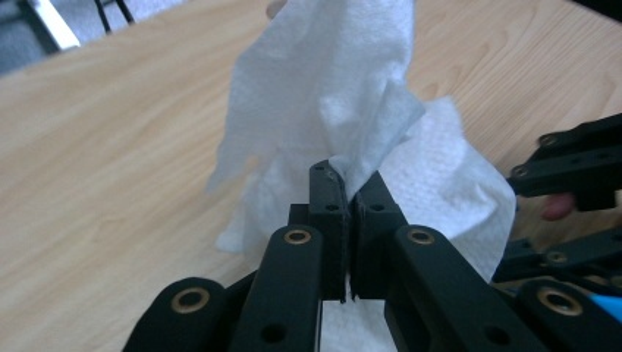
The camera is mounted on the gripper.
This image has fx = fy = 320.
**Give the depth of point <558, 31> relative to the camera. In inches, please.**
The camera is separated from point <558, 31> by 12.6 inches.

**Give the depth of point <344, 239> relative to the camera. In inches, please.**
The camera is separated from point <344, 239> by 3.2 inches.

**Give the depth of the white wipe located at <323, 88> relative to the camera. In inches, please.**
The camera is separated from the white wipe located at <323, 88> by 4.3 inches.

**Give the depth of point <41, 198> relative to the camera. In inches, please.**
The camera is separated from point <41, 198> by 8.4 inches.

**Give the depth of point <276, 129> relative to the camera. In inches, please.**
The camera is separated from point <276, 129> by 5.4 inches.

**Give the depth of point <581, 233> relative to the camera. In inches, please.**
The camera is separated from point <581, 233> by 8.2 inches.

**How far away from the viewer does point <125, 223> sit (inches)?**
From the viewpoint of this photo, point <125, 223> is 8.1 inches away.

